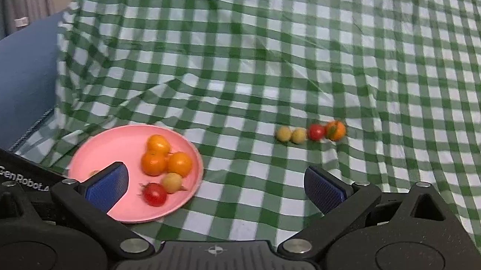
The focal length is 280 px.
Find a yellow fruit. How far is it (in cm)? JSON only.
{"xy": [284, 132], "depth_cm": 47.8}
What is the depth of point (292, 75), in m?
0.60
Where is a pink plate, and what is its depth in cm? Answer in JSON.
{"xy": [119, 144], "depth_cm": 44.0}
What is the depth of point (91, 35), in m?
0.57
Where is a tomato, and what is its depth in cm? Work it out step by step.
Location: (154, 194)
Endpoints: (142, 188), (165, 200)
Size in the image = √((165 − 142)² + (200 − 188)²) = 26 px
Physical size ≈ 3.4 cm
Distance from the camera = focal length × physical size / size in the image = 280 × 3.4 / 26 = 36.6 cm
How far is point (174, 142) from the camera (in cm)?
44.6
